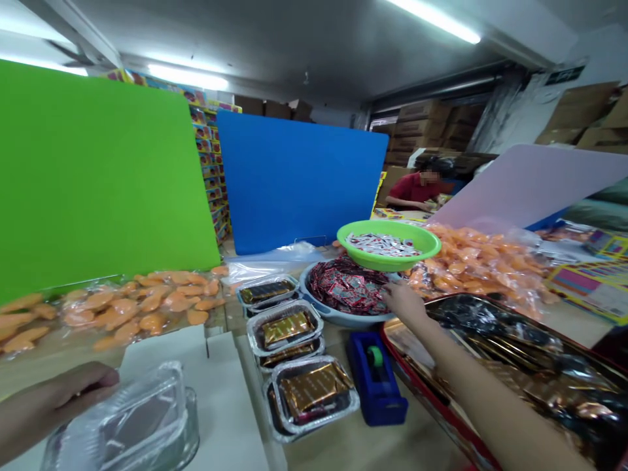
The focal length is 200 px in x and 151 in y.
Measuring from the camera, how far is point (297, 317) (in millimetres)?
401

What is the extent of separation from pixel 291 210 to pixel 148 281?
0.52 meters

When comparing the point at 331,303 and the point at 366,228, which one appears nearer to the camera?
the point at 331,303

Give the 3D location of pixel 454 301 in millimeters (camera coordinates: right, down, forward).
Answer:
(382, 237, 556)

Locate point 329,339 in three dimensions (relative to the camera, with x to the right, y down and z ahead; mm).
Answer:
(37, 316, 472)

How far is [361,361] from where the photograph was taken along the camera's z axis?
37.1cm

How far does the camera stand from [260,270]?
0.68 metres

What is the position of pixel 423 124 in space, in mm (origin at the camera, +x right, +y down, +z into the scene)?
(1595, -2146, 2966)

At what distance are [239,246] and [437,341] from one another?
0.69 meters

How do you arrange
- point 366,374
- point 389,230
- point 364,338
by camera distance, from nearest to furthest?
point 366,374
point 364,338
point 389,230

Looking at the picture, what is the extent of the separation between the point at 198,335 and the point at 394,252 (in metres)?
0.57

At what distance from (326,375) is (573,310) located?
929mm

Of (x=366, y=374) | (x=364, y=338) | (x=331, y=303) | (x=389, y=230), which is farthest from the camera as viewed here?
(x=389, y=230)

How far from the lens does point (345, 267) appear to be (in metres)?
0.64

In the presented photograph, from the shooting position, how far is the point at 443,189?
2212mm

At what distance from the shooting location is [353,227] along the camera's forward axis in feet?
2.53

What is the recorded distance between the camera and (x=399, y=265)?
1.964 feet

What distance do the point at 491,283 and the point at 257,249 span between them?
83.3 cm

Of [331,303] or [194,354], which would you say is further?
[331,303]

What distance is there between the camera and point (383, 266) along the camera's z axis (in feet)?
2.00

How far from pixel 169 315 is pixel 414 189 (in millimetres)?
2098

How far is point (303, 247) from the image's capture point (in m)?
0.88

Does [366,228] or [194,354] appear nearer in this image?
[194,354]
